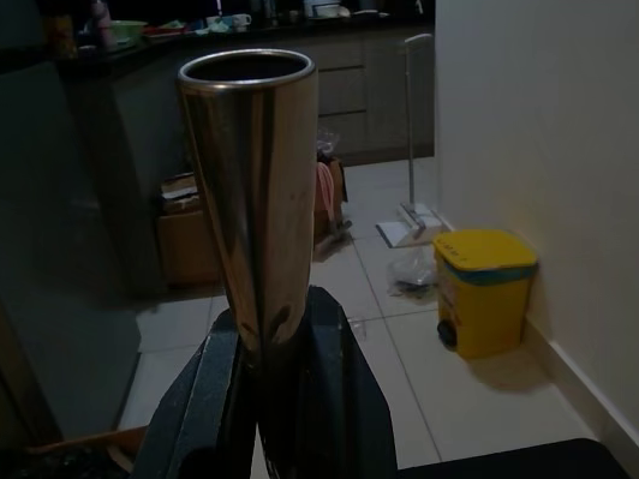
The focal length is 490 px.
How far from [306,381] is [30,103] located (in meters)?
1.09

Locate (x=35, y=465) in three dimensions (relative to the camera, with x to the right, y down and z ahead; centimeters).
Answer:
(-47.6, 37.9, 81.6)

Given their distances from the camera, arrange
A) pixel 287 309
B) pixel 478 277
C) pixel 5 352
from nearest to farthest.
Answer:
pixel 287 309
pixel 5 352
pixel 478 277

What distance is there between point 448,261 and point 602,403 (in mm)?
434

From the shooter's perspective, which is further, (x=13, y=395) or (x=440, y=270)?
(x=440, y=270)

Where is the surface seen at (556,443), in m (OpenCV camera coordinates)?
(0.492, 0.423, 0.985)

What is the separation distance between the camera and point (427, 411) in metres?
1.10

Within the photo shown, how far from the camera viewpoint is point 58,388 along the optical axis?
0.92 meters

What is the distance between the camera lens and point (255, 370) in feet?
0.25

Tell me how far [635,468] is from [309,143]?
3.606ft

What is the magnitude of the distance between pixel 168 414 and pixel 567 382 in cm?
120.4

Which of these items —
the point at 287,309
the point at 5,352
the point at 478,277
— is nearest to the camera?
the point at 287,309

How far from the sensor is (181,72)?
0.07 meters

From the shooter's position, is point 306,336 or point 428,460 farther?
point 428,460

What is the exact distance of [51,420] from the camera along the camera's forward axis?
0.90 m

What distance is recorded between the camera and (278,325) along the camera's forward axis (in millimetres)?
70

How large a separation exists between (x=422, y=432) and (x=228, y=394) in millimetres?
1085

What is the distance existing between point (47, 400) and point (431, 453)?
0.76m

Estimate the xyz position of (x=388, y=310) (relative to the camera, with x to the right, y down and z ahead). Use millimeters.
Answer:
(213, 216, 1476)

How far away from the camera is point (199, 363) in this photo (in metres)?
0.08

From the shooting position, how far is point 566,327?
107.9 centimetres

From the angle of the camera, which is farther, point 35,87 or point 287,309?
point 35,87

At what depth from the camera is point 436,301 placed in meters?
1.49
